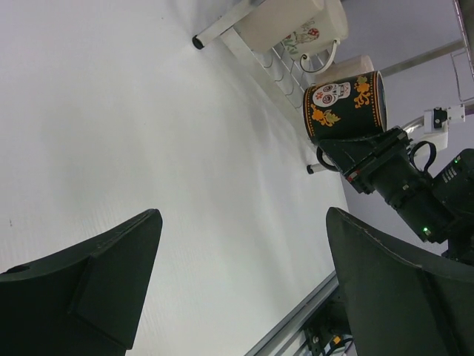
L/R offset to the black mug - Right by 15.0 cm.
